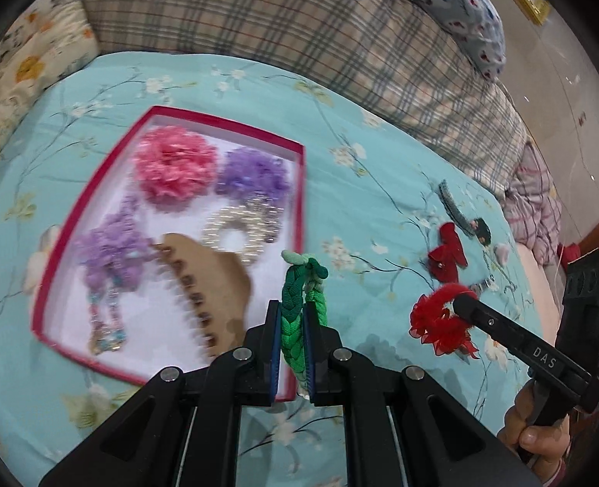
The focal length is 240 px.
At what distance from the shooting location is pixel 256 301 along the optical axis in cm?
20.0

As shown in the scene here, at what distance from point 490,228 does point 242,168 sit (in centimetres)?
59.7

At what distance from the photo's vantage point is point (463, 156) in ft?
1.819

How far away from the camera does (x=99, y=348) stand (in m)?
0.119

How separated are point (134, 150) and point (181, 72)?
0.186m

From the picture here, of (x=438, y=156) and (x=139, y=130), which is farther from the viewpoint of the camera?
(x=438, y=156)

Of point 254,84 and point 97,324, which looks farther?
point 254,84

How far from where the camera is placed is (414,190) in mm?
391

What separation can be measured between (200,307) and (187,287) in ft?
0.059

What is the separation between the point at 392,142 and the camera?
0.427 m

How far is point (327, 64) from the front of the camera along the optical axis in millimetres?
358

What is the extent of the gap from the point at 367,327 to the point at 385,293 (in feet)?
0.190

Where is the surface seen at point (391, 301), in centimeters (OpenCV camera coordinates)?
(11.2, 6.9, 26.8)

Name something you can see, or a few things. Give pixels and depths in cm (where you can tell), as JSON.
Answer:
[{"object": "red-rimmed box", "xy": [300, 210], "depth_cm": 24.2}, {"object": "green braided hair tie", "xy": [293, 302]}, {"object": "pink flower", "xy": [173, 166], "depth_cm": 19.2}]

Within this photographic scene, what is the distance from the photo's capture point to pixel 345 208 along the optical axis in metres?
0.319

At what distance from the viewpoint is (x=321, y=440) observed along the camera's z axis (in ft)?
0.486

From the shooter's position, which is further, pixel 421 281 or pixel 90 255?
pixel 421 281

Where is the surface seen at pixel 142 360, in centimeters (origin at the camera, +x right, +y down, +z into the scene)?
(-11.7, 8.8, 13.3)
